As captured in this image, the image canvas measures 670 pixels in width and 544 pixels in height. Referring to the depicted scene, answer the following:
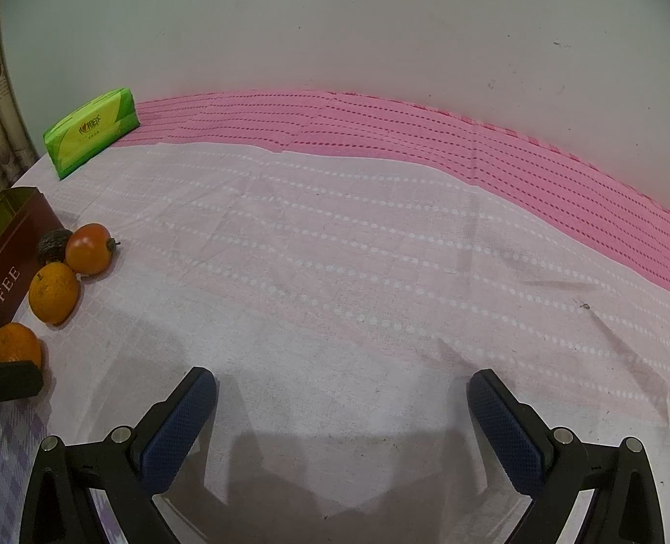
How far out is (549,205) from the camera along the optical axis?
178 mm

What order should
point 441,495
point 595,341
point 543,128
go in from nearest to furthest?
point 441,495
point 595,341
point 543,128

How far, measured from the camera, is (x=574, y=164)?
22.0 centimetres

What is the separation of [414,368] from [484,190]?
0.13 metres

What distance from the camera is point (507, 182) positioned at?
19.2 cm

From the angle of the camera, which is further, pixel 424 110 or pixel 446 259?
pixel 424 110

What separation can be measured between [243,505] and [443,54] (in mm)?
364

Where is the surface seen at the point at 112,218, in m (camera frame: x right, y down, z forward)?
(-0.169, -0.043, 0.180)

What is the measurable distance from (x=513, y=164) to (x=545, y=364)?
179mm

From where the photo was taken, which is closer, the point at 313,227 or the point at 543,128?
the point at 313,227

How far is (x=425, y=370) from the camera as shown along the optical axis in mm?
108

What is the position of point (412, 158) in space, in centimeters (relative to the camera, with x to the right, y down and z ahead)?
(5.6, -8.4, 20.5)

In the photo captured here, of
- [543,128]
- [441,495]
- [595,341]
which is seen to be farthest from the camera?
[543,128]

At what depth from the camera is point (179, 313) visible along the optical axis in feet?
0.42

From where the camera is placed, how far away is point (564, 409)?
9.0cm

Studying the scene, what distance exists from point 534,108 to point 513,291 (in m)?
0.24

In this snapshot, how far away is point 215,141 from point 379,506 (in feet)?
0.93

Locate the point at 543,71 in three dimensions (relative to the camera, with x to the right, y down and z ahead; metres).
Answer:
(0.202, -0.203, 0.192)

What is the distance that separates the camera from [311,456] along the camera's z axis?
9.0cm

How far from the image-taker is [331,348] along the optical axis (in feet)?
0.38

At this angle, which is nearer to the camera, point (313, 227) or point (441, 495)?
point (441, 495)

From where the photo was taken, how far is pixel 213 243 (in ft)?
0.51

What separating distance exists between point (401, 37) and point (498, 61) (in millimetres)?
100
